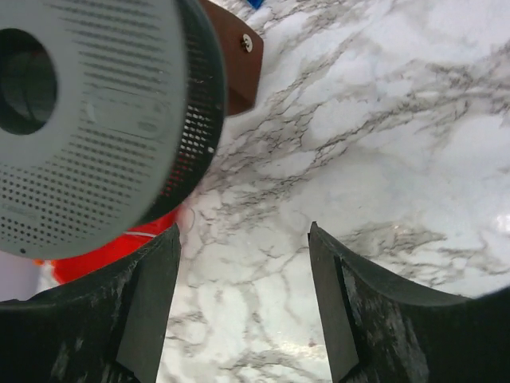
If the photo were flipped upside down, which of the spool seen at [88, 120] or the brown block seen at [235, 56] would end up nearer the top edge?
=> the spool
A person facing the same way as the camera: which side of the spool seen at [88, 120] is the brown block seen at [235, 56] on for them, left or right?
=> right
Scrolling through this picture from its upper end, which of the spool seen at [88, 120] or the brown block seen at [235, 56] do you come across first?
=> the brown block
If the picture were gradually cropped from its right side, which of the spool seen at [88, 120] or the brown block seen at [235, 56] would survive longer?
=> the spool
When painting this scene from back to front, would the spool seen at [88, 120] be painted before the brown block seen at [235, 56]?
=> no
